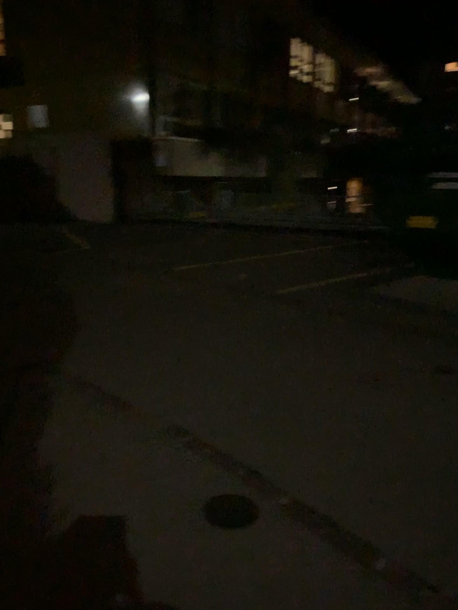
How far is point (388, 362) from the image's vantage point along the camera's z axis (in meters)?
4.68

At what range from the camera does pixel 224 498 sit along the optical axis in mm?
2559

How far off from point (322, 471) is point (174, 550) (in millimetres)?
1003

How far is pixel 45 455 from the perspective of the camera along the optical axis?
2.89m

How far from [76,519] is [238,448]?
3.46 ft

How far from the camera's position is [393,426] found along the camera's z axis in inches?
133

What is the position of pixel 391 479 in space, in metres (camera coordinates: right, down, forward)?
(0.89, 0.98, 2.77)

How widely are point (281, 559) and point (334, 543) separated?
0.28 metres

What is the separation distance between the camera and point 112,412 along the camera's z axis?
11.4ft

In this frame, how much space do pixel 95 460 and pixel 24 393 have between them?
1252 millimetres

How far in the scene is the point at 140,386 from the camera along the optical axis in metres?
3.96

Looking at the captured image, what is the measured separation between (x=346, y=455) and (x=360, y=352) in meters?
2.06

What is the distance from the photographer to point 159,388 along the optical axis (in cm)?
393

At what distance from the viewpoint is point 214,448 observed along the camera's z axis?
120 inches

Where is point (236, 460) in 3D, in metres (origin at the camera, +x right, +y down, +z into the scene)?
(0.05, 0.93, 2.91)

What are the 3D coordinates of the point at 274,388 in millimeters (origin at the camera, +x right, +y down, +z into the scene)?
(362, 706, 3979)

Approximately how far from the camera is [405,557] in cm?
219
